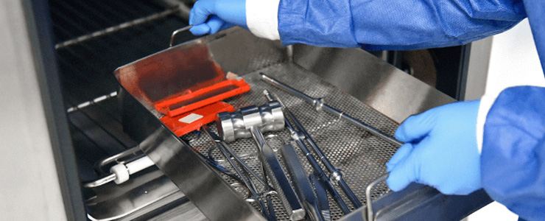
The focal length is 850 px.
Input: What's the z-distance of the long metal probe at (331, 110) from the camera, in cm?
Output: 121 centimeters.
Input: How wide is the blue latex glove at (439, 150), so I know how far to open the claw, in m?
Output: 0.11 meters.
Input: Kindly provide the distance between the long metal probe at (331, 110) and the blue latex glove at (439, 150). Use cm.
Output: 30 centimeters.
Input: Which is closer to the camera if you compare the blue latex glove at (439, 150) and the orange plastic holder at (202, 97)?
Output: The blue latex glove.
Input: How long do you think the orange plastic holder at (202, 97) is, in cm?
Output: 14 centimeters.
